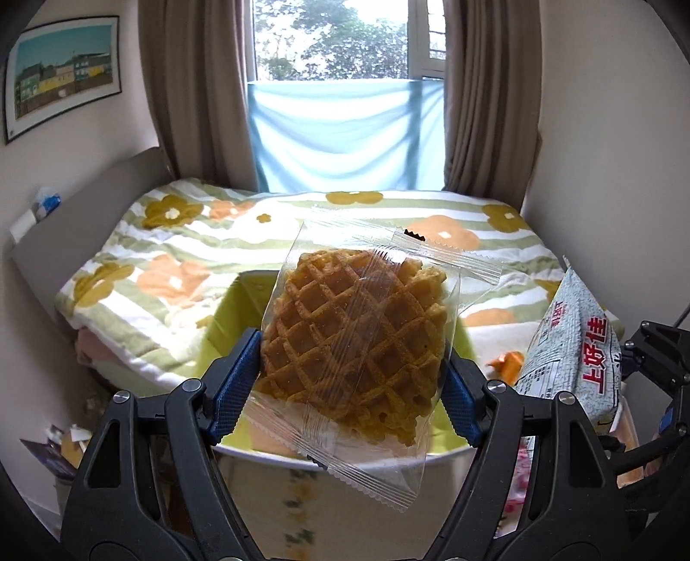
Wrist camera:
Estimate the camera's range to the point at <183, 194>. It's roughly 1.158 m from the lens.
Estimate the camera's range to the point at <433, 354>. It's roughly 0.090 m from the lens.
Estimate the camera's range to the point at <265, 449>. It's roughly 0.275 m from the lens.
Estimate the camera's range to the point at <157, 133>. It's roughly 1.099 m from the lens.
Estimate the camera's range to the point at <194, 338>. It's roughly 0.617 m from the lens.
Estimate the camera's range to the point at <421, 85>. It's roughly 1.166 m from the lens.
